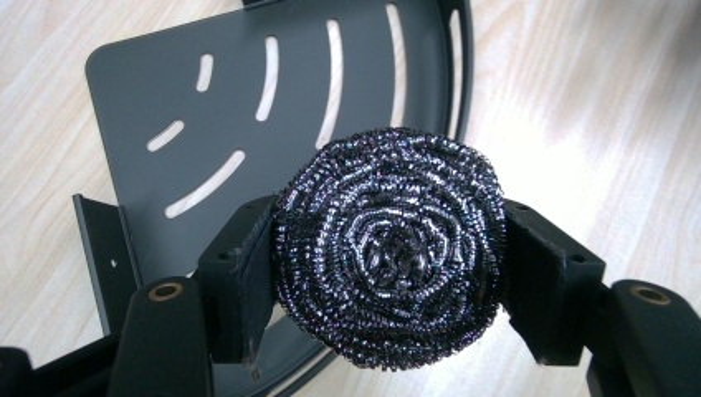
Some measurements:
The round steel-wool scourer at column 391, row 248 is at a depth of 8 cm.
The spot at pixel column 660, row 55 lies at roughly 24 cm from the camera.
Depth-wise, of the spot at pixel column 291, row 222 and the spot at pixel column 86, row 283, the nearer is the spot at pixel column 291, row 222.
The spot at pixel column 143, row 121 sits 21 cm from the camera.
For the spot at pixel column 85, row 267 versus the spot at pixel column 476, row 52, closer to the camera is the spot at pixel column 85, row 267.
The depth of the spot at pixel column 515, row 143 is 23 cm.
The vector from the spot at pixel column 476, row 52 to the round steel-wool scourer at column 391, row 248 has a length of 20 cm.
